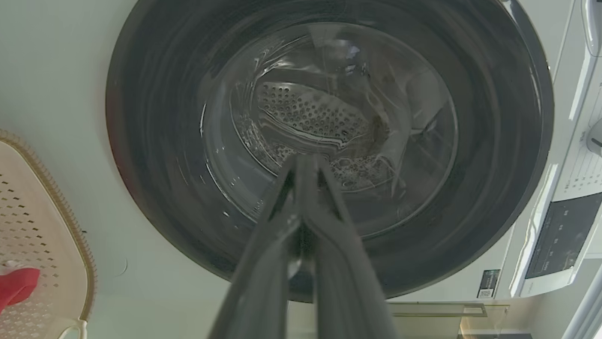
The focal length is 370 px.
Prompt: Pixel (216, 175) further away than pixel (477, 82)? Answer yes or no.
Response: Yes.

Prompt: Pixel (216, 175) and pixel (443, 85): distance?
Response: 29.5 cm.

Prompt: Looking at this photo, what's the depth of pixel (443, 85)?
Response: 37.8 cm.

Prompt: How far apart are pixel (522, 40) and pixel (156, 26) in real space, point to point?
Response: 35.5 cm.

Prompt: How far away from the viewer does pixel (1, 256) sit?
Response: 46.6 cm.

